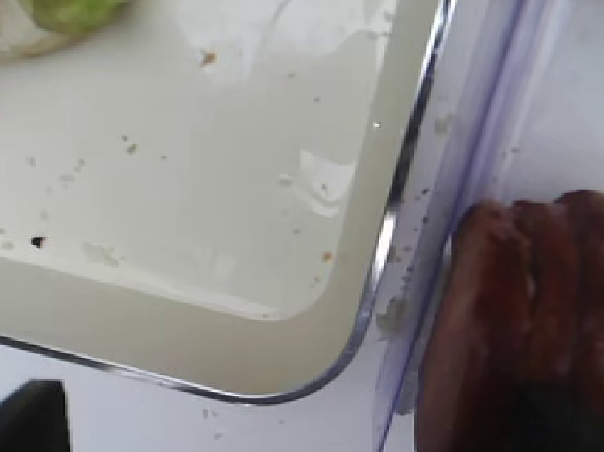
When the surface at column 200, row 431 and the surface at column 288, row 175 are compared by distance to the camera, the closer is the surface at column 288, row 175.
